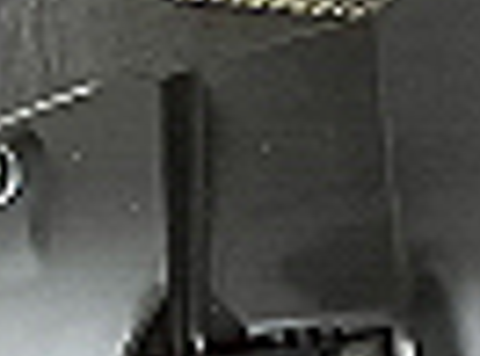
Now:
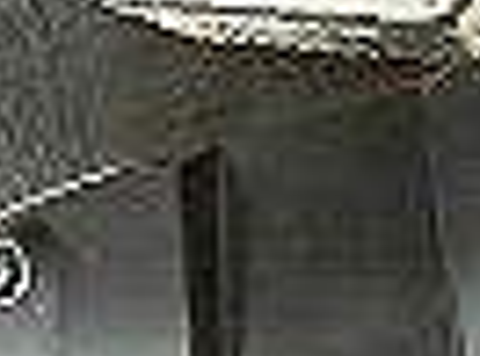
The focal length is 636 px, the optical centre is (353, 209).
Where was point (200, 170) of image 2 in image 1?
[179, 88]
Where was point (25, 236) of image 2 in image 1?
[17, 142]
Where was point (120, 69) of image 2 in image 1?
[103, 24]
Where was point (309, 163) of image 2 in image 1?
[276, 82]
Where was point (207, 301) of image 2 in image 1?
[181, 197]
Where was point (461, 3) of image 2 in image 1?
out of view
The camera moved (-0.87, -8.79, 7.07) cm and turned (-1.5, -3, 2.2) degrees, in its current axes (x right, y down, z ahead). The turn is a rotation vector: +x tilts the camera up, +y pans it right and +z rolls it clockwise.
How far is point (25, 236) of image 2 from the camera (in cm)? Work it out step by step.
Match in image 1: (17, 142)
Lens distortion: small
With the camera's turn undone = (17, 142) rotated by (1.5, 3, -2.2) degrees = (55, 139)
Shift in y = 139 − 236 = -97 px
Pixels from centre = 139 − 209 = -70 px
Depth = (focal length × move down − pixels from centre × move ahead) ÷ shift = (636 × (-8.79) − (-70) × 7.07) ÷ (-97) = (-5590.44 − (-494.9)) ÷ (-97) = -5095.54 ÷ (-97) = 52.5 cm
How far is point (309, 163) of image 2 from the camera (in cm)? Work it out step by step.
Match in image 1: (276, 82)
Lens distortion: small
With the camera's turn undone = (276, 82) rotated by (1.5, 3, -2.2) degrees = (304, 68)
Shift in y = 68 − 163 = -95 px
Pixels from centre = 68 − 209 = -141 px
Depth = (focal length × move down − pixels from centre × move ahead) ÷ shift = (636 × (-8.79) − (-141) × 7.07) ÷ (-95) = (-5590.44 − (-996.87)) ÷ (-95) = -4593.57 ÷ (-95) = 48.4 cm
